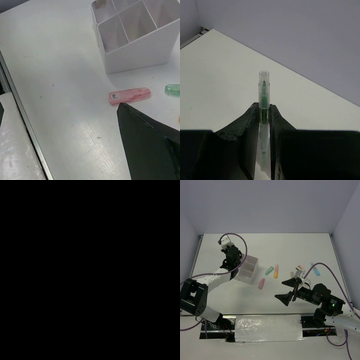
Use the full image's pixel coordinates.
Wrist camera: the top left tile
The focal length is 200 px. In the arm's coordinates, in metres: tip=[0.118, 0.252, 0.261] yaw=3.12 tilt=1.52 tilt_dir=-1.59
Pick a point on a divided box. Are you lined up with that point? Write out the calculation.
Divided box: pixel (139, 49)
Going straight down, the gripper lands at: (93, 179)
Offset right in the image ≈ 0.116 m
Offset up in the image ≈ 0.219 m
Image right, in the arm's axes = (cos(yaw), sin(yaw)) = (cos(3.12), sin(3.12)) = (-1.000, 0.022)
Image up, in the arm's axes = (-sin(yaw), cos(yaw)) = (-0.022, -1.000)
Move = offset right × image right + offset up × image up = 0.116 × (-1.000, 0.022) + 0.219 × (-0.022, -1.000) = (-0.121, -0.216) m
New position = tip + move = (0.118, 0.252) + (-0.121, -0.216) = (-0.003, 0.036) m
Distance to move = √((-0.121)² + (-0.216)²) = 0.248 m
Lined up (within 0.02 m)? 0.248 ≥ 0.02, so no
